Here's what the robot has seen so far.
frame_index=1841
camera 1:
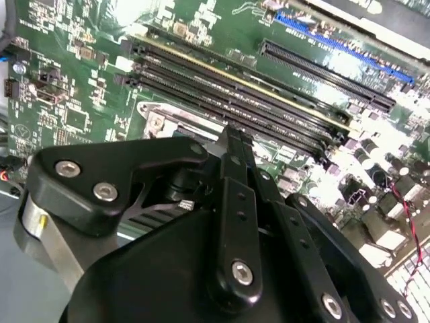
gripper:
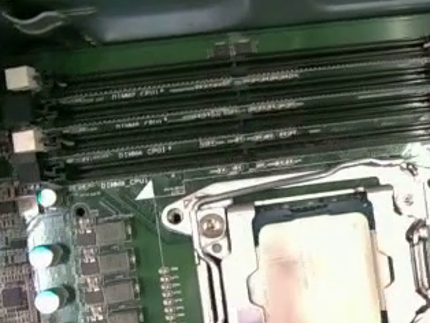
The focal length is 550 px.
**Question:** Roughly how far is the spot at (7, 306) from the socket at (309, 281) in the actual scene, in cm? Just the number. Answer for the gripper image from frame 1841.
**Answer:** 10.4

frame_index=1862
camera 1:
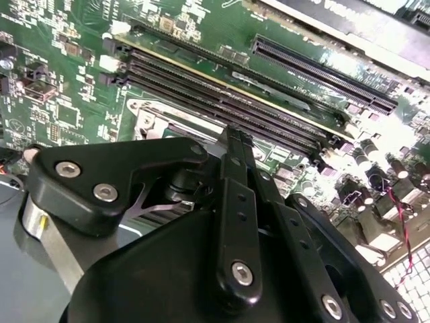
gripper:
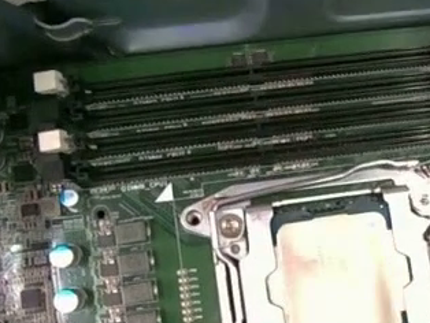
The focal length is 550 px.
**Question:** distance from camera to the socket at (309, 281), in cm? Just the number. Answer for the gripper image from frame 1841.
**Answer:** 18.0

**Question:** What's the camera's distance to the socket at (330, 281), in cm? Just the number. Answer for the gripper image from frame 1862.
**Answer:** 17.9

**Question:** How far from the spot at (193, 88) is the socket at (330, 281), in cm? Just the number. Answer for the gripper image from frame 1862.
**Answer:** 8.4

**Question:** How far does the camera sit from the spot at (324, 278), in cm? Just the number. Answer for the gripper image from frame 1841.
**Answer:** 18.0

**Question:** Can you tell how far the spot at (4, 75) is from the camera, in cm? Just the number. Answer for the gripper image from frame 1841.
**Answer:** 20.0

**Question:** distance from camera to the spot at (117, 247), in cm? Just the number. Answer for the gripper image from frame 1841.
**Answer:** 18.9

